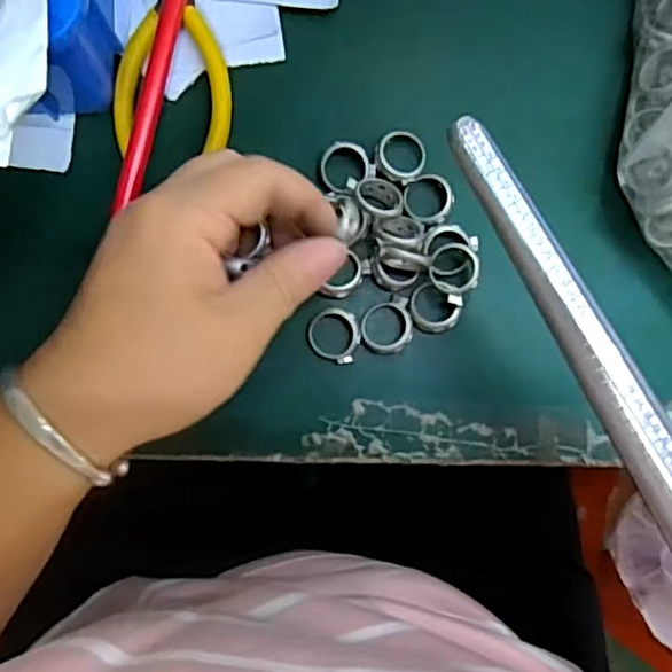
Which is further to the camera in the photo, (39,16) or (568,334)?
(568,334)

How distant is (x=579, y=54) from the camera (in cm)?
30.6

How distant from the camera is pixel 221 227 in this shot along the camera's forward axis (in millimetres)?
225

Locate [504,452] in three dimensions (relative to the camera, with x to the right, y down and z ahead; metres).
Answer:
(0.071, 0.049, 0.294)

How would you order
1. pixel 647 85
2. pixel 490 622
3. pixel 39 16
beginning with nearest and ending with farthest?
pixel 39 16 → pixel 647 85 → pixel 490 622

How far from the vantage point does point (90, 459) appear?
0.710ft

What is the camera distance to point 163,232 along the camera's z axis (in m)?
0.211

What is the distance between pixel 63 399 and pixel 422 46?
0.211 meters

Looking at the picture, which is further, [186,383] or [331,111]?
[331,111]

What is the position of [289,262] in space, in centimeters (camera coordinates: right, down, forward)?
(-1.6, -2.6, 24.2)

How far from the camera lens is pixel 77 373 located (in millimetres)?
210

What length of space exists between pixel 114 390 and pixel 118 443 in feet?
0.063

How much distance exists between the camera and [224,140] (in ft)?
0.949

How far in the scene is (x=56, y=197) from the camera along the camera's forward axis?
294 mm

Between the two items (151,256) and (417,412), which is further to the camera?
(417,412)

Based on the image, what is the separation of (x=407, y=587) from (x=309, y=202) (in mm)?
216

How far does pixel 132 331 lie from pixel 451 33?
197 millimetres

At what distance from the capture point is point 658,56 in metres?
0.282

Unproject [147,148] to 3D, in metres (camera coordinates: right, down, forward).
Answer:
(-0.076, -0.075, 0.279)

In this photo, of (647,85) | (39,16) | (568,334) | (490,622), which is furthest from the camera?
(490,622)

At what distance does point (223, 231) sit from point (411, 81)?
0.128 metres

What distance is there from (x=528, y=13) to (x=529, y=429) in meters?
0.182

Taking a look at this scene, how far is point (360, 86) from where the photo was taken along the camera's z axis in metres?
0.301
